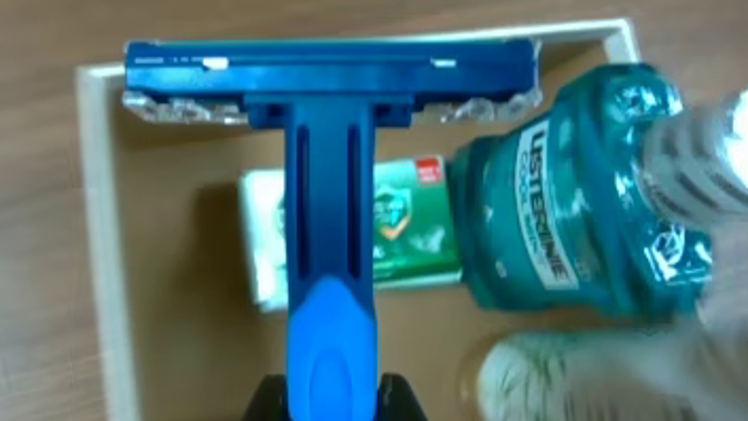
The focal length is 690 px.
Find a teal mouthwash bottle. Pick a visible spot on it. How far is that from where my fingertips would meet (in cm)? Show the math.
Where the fingertips would meet: pixel (333, 407), depth ≈ 9.5 cm
Teal mouthwash bottle: pixel (596, 193), depth ≈ 20.1 cm
Forward = object depth - fingertip depth = 20.1 - 9.5 = 10.6 cm
Right of the fingertips ≈ 7.6 cm
Down from the fingertips ≈ -2.5 cm
Straight-line distance = √(forward² + right² + down²) = √(10.6² + 7.6² + (-2.5)²) = 13.3 cm
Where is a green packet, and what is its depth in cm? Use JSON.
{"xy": [416, 261], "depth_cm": 28.9}
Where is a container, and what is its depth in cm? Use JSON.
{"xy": [196, 343], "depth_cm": 29.0}
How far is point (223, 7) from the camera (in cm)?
32.5
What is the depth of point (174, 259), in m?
0.295
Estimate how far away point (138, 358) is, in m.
0.283
